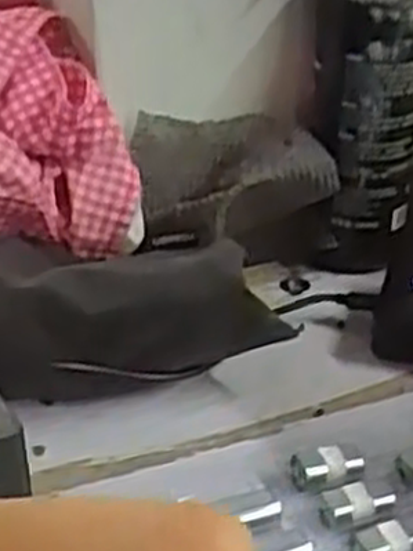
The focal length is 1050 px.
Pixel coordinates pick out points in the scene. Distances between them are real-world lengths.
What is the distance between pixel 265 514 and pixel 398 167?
0.743ft

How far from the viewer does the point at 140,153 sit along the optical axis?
54.0 cm

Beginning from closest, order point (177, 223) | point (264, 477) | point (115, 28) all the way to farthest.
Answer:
point (264, 477), point (115, 28), point (177, 223)

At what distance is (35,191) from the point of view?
49.2cm

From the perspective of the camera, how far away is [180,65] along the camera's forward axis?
0.506 meters

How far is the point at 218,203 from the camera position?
52.6 cm

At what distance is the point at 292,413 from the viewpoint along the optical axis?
1.524ft

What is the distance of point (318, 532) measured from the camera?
15.36 inches

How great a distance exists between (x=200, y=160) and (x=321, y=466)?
0.648 feet

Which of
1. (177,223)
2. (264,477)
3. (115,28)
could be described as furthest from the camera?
(177,223)

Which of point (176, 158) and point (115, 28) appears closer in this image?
point (115, 28)

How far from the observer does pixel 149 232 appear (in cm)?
53.5

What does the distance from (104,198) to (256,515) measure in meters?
0.186

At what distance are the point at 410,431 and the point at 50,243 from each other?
0.197 meters

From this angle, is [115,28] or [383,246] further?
[383,246]

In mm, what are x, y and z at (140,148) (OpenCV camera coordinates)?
(-33, -63, 538)

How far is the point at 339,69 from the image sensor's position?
534 millimetres

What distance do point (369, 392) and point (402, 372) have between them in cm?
2.5

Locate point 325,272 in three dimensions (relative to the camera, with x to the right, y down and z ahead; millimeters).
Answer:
(65, -1, 574)

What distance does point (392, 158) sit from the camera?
1.791 feet

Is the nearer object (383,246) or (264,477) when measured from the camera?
(264,477)

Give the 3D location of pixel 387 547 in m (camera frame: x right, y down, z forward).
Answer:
(0.067, 0.100, 0.378)

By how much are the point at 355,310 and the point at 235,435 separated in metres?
0.110
